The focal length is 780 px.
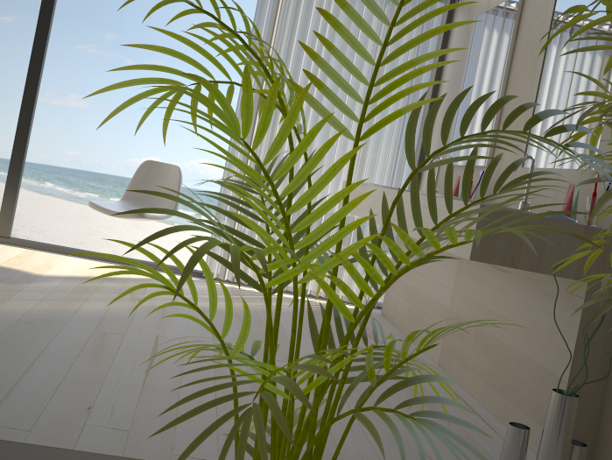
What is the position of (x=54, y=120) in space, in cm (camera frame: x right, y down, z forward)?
(-467, -204, 1436)

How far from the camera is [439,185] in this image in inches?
181

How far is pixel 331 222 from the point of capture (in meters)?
1.09

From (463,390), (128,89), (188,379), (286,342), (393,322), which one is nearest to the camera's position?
(188,379)

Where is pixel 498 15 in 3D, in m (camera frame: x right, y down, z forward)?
(1.02, -1.13, 4.02)

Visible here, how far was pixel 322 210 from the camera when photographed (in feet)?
3.52

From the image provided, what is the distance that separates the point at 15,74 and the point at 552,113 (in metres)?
14.2

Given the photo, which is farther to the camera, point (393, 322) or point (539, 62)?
point (393, 322)

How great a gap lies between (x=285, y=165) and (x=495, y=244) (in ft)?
4.95

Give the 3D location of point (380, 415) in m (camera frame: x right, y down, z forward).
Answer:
(0.11, 0.26, 1.11)

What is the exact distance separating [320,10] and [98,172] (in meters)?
14.3

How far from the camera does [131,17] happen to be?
1450 cm

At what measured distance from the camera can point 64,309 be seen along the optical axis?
3329 millimetres

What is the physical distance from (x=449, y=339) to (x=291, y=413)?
2.54 m

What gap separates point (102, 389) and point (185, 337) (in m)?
0.87

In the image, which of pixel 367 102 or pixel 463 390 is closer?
pixel 367 102

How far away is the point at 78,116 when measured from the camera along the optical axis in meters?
14.5

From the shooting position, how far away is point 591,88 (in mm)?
2935

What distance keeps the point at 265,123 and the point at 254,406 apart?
0.35 metres

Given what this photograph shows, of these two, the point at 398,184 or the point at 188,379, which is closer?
the point at 188,379

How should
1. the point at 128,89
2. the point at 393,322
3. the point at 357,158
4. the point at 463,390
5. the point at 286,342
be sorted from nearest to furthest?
the point at 463,390 < the point at 286,342 < the point at 393,322 < the point at 357,158 < the point at 128,89

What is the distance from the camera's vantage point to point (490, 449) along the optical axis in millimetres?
2557

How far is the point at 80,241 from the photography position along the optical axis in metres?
14.8
